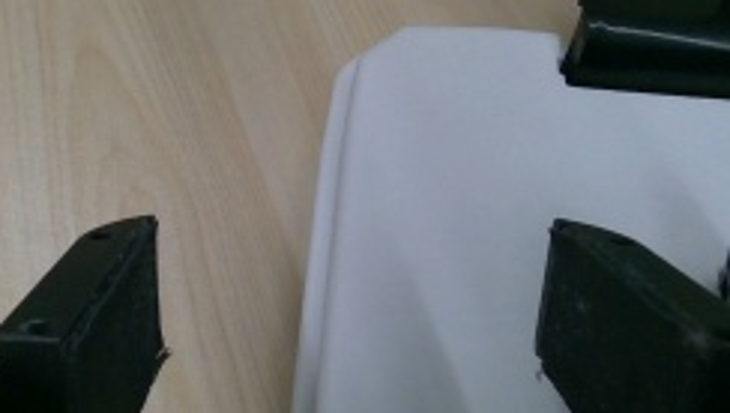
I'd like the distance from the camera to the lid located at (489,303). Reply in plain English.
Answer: The lid located at (489,303) lies at roughly 14.3 centimetres from the camera.
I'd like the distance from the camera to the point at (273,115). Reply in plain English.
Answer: The point at (273,115) lies at roughly 19.2 centimetres from the camera.
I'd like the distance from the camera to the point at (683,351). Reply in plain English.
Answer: The point at (683,351) lies at roughly 7.5 centimetres from the camera.
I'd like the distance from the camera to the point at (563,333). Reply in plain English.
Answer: The point at (563,333) lies at roughly 10.0 centimetres from the camera.
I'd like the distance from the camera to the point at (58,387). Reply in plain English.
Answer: The point at (58,387) lies at roughly 6.4 centimetres from the camera.
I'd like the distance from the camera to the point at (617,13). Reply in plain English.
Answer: The point at (617,13) lies at roughly 16.6 centimetres from the camera.
